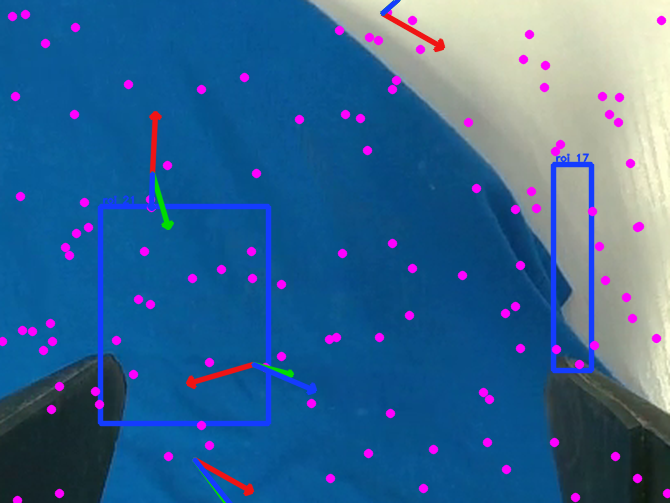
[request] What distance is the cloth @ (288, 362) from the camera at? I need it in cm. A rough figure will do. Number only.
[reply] 23
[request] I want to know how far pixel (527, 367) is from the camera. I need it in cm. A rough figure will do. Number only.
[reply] 20
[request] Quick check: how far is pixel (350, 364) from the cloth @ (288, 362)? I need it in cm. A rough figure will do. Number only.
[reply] 2
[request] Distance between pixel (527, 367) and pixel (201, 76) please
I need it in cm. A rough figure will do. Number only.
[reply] 13
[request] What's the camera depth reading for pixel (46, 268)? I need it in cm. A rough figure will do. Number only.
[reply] 25
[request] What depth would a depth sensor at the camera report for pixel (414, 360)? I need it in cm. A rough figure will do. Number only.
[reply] 21
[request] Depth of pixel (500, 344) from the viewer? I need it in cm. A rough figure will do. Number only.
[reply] 20
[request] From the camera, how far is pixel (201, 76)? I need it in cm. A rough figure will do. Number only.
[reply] 23
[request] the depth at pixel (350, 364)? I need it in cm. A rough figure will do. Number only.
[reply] 22
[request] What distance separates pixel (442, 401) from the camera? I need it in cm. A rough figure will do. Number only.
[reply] 21
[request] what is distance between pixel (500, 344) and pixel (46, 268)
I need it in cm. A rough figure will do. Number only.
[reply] 16
